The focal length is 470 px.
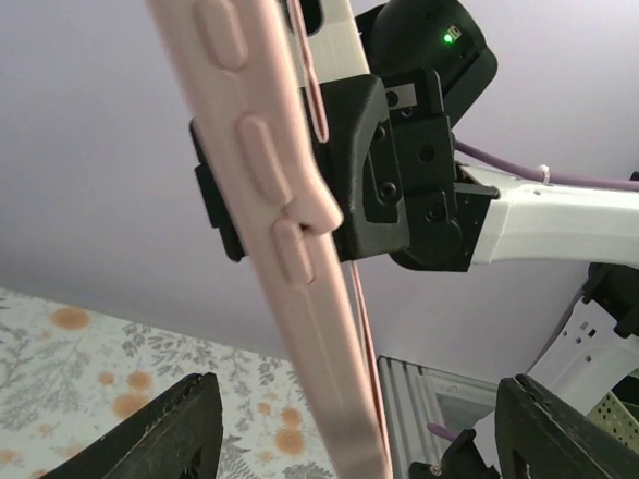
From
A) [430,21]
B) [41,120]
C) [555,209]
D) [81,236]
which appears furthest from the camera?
[81,236]

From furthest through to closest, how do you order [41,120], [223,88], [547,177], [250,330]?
[250,330] → [41,120] → [547,177] → [223,88]

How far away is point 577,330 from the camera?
1.363 feet

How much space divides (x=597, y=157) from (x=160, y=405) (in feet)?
2.433

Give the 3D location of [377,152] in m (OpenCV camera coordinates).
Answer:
(0.021, -0.031, 0.170)

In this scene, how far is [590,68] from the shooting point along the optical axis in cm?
60.5

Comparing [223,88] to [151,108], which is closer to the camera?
[223,88]

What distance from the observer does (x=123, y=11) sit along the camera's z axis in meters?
0.582

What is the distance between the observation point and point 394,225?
0.533 ft

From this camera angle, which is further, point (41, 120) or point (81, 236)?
point (81, 236)

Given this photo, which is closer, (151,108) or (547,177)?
(547,177)

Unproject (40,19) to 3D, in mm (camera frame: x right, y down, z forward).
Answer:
(-337, -267, 584)

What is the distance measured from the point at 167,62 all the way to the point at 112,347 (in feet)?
1.245

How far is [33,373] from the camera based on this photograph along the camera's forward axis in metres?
0.572

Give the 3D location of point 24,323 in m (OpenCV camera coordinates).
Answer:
(-0.379, 0.108, 0.631)

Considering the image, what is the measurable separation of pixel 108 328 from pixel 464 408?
565 mm

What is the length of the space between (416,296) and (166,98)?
0.479 m

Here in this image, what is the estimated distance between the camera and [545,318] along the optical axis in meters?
0.798

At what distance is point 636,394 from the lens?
89.7 centimetres

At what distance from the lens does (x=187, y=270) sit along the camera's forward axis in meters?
0.738

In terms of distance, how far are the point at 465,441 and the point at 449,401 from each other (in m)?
0.283

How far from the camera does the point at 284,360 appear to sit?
2.416 ft

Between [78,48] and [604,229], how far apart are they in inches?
24.36
